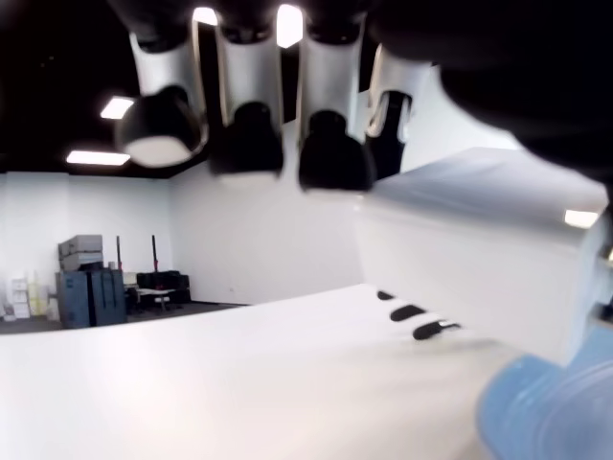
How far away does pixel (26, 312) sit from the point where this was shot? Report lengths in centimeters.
Somewhere near 395.4 cm.
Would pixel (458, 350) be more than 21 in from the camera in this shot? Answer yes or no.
No
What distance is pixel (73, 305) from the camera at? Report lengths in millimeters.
3406 mm or so.
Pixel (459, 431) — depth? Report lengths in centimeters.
That's 12.3 cm.
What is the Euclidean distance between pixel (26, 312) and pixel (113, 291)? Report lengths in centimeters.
It's about 164.5 cm.
